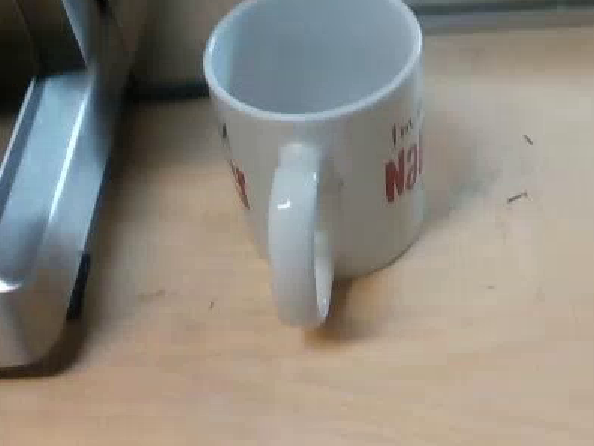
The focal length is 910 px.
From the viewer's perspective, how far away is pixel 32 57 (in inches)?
15.95

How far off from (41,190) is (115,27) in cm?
11.3

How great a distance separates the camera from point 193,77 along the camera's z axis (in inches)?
18.03

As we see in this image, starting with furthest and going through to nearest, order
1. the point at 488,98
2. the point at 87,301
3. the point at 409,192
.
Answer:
the point at 488,98
the point at 87,301
the point at 409,192

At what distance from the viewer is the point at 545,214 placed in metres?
0.386

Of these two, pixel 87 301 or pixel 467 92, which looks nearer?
pixel 87 301

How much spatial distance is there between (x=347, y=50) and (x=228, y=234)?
3.75 inches

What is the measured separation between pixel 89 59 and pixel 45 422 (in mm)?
162

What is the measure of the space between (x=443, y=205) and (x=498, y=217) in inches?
0.95

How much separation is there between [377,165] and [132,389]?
0.422 ft

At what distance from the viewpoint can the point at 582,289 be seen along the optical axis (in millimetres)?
358

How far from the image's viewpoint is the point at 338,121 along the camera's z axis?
0.310 meters

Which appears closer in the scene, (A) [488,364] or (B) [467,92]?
(A) [488,364]

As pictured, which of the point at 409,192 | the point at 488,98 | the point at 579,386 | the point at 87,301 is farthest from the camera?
the point at 488,98

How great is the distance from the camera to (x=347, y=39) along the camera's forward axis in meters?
0.369

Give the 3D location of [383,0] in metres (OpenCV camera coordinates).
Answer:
(0.033, -0.083, 0.347)

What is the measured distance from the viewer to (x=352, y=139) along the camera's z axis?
318mm

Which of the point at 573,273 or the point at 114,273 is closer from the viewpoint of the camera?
the point at 573,273

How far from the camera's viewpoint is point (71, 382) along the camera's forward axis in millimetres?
360

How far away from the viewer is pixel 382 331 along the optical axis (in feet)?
1.171

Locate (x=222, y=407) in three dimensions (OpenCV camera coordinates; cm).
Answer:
(-2.8, 7.0, 34.3)

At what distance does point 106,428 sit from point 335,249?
0.364ft

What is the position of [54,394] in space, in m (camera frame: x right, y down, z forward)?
(-0.095, 0.067, 0.358)
